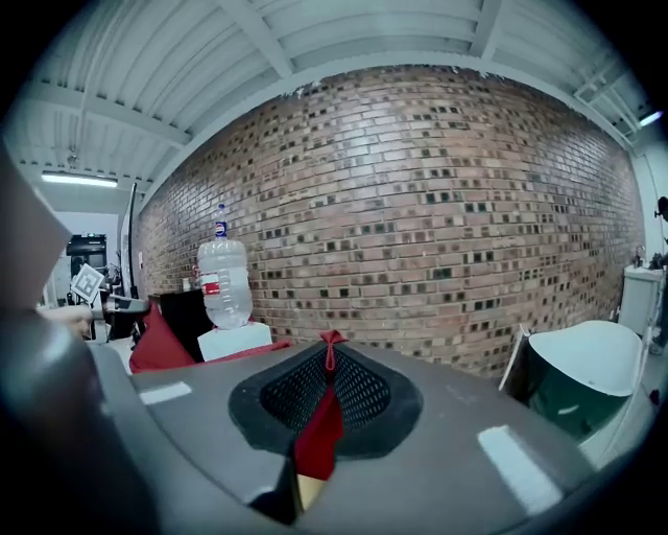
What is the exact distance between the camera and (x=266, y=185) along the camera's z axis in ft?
2.915

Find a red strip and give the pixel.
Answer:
(318, 429)

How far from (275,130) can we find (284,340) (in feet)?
4.632

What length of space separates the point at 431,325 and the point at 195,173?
2.234 metres

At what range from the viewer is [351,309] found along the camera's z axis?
0.802 meters

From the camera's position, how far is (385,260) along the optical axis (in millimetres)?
736

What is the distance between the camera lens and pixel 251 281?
972 millimetres

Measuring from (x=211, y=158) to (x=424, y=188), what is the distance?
1.685 m

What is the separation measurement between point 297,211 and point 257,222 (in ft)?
0.970

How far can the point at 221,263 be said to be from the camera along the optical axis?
25.68 inches

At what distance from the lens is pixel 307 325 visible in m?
0.882

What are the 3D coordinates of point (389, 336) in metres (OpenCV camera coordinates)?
(0.300, 0.375, 0.758)

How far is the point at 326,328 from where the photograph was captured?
0.849m

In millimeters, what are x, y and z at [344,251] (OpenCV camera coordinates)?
(62, -71, 787)

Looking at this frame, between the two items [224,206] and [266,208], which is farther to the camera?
[224,206]

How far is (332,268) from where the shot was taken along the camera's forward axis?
0.812 meters

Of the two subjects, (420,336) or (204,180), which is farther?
(204,180)

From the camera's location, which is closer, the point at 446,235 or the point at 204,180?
the point at 446,235
